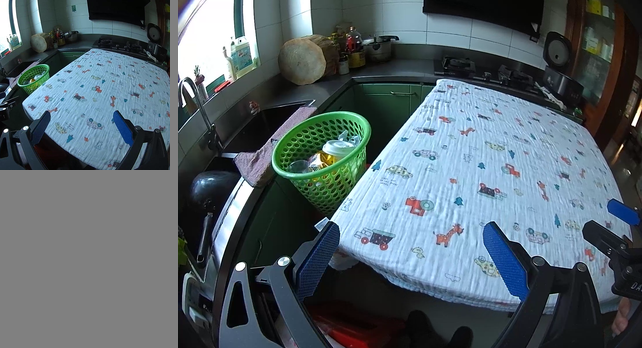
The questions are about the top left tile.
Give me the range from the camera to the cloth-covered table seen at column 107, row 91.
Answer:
I'd estimate 33.3 cm.
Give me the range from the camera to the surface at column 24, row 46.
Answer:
I'd estimate 86.4 cm.
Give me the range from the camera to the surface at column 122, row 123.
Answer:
I'd estimate 8.4 cm.
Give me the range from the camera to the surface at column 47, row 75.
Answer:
I'd estimate 51.0 cm.
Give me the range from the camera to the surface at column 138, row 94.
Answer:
I'd estimate 30.3 cm.
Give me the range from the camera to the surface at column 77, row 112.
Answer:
I'd estimate 27.1 cm.
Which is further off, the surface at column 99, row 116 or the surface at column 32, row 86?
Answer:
The surface at column 32, row 86 is further away.
